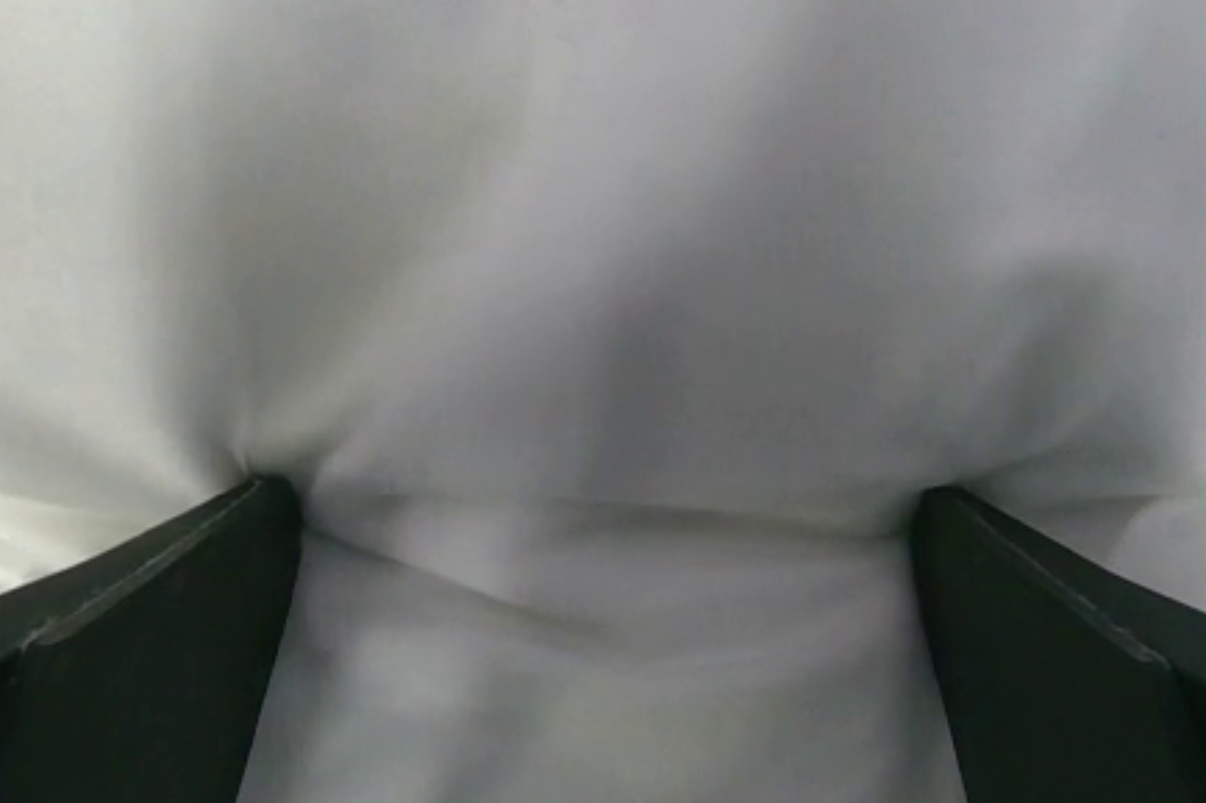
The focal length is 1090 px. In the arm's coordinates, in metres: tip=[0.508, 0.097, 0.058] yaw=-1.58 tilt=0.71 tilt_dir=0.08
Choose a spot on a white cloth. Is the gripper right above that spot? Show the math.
White cloth: at (626, 148)
Going straight down, the gripper lands at: (595, 513)
Offset right in the image: about 0.005 m
Offset up in the image: about 0.049 m
Image right, in the arm's axes = (cos(yaw), sin(yaw)) = (cos(-1.58), sin(-1.58)) = (-0.009, -1.000)
Image up, in the arm's axes = (-sin(yaw), cos(yaw)) = (1.000, -0.009)
Move = offset right * image right + offset up * image up = 0.005 * (-0.009, -1.000) + 0.049 * (1.000, -0.009) = (0.049, -0.005) m
Target = tip + move = (0.508, 0.097) + (0.049, -0.005) = (0.557, 0.092) m
Length of the move = sqrt(0.049^2 + (-0.005)^2) = 0.049 m
Lined up (within 0.02 m)? 0.049 >= 0.02, so no
